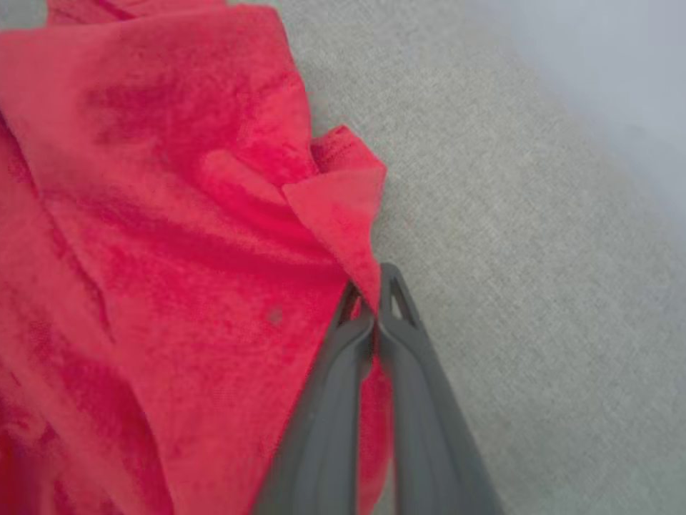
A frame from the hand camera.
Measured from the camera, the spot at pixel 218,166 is 15.3 cm away.
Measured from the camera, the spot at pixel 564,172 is 21.5 cm away.
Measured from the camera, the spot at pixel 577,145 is 22.6 cm away.
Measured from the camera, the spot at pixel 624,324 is 19.2 cm away.
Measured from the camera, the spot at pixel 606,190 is 22.0 cm away.
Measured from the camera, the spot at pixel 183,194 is 14.8 cm away.
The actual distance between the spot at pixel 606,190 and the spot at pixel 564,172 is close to 3.6 cm.
